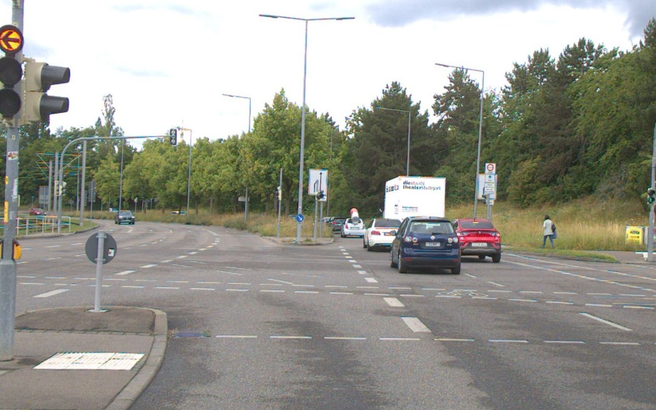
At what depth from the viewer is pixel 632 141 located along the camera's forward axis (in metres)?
66.3

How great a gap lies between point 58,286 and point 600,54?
61.7 meters

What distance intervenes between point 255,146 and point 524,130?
27.9 m

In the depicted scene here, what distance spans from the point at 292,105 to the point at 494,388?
58392mm

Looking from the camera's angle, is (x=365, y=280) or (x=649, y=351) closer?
(x=649, y=351)

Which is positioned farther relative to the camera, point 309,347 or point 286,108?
point 286,108

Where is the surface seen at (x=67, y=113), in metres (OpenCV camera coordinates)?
(-2.54, -0.85, 7.99)

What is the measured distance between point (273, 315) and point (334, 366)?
4.08 meters

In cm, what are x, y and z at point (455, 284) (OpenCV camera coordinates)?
(297, 176, 1891)

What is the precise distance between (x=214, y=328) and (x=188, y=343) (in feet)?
3.83

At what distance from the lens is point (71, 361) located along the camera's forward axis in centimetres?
807

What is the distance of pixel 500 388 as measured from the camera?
23.8ft

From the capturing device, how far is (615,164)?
220 ft

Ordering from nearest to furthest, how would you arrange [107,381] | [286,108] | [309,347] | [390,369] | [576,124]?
1. [107,381]
2. [390,369]
3. [309,347]
4. [286,108]
5. [576,124]

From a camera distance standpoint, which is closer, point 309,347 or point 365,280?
point 309,347

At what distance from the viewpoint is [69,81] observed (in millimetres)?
8179

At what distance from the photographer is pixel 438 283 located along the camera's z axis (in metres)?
18.9

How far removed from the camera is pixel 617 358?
355 inches

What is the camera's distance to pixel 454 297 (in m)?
15.6

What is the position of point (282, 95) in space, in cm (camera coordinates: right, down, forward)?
(-352, -815, 6373)

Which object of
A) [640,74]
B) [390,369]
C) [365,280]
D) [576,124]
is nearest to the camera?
[390,369]

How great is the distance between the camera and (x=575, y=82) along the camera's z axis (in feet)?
225

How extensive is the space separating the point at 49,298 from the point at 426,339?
7.16 meters
